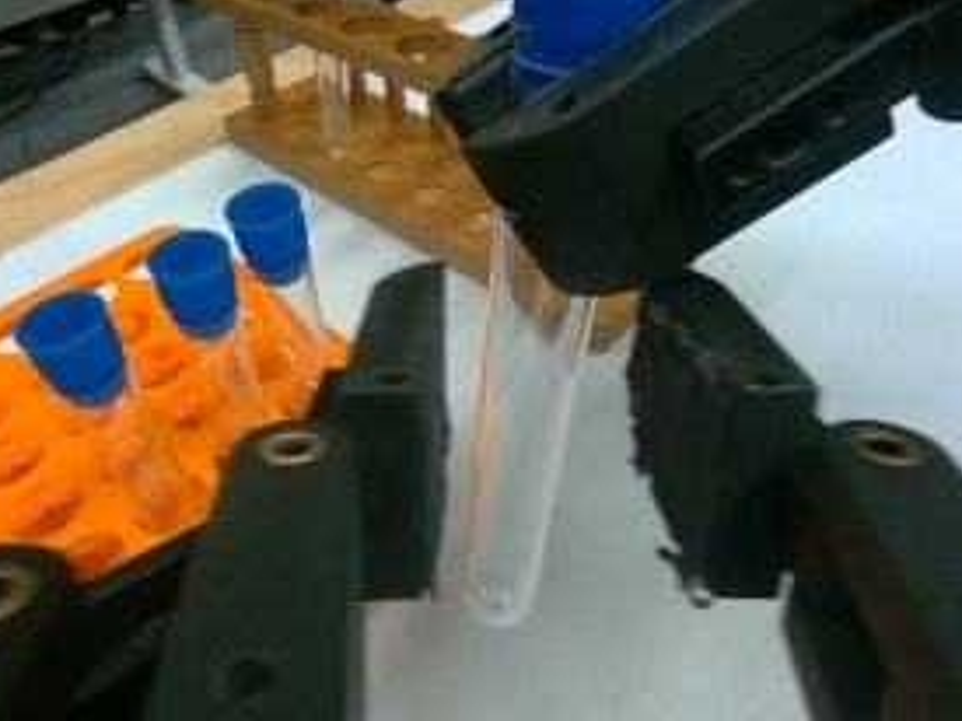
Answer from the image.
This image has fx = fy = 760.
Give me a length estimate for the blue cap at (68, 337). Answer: approximately 0.022 m
